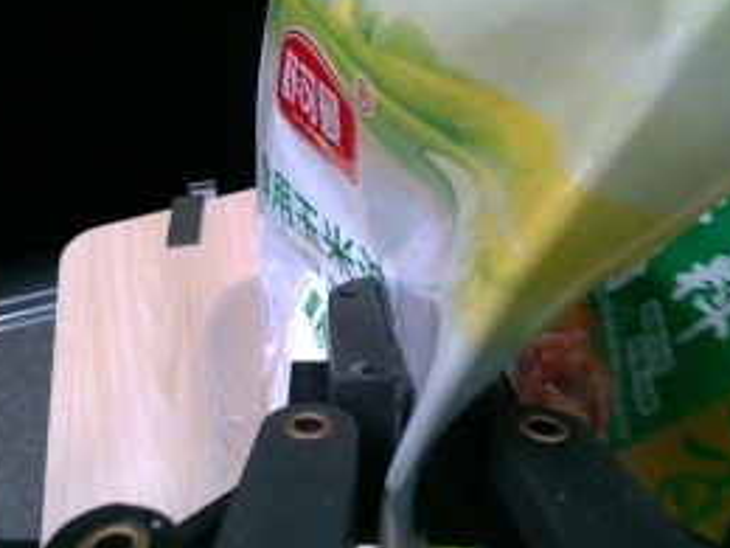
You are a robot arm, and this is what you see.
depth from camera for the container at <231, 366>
roughly 25.1 cm

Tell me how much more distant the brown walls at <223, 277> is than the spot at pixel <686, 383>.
not in the image

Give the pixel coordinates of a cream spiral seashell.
not in the image

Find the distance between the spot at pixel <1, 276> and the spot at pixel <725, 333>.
roughly 135.9 cm

